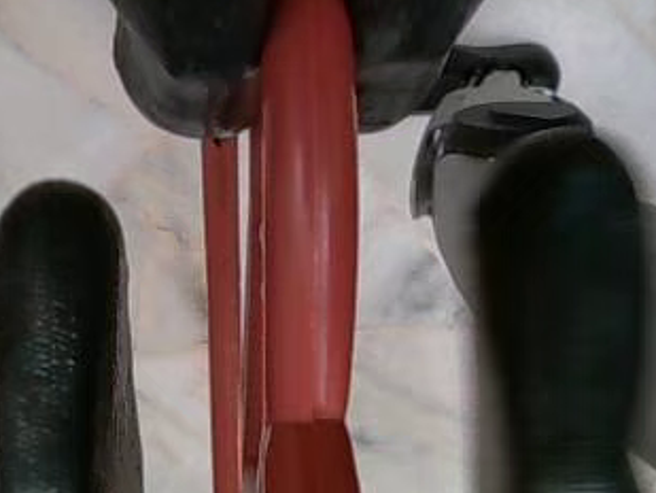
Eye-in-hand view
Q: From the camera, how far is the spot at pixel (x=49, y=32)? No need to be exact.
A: About 76cm.
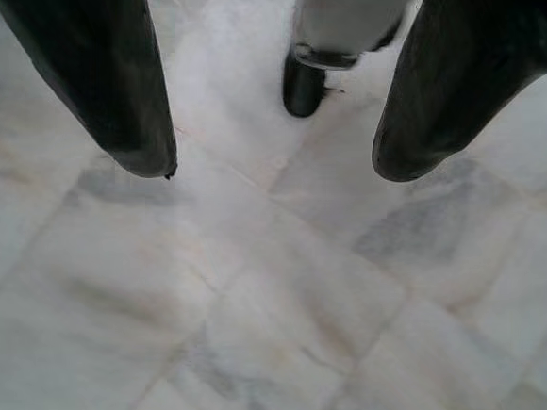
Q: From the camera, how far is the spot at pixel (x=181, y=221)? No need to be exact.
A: About 64cm.
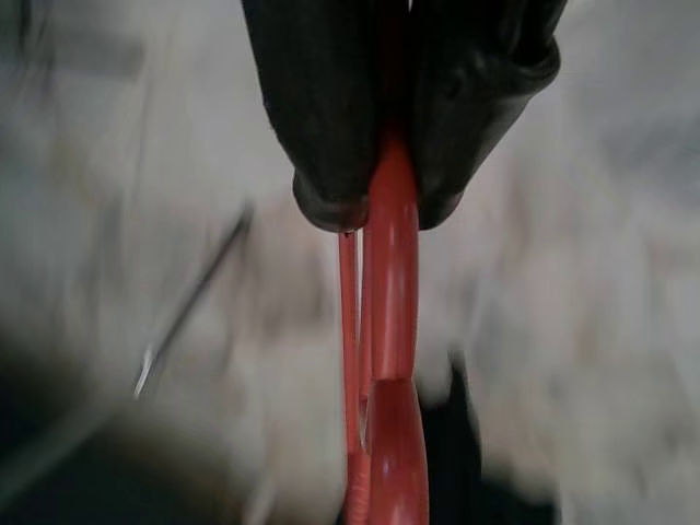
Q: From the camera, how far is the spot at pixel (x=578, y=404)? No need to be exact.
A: About 84cm.
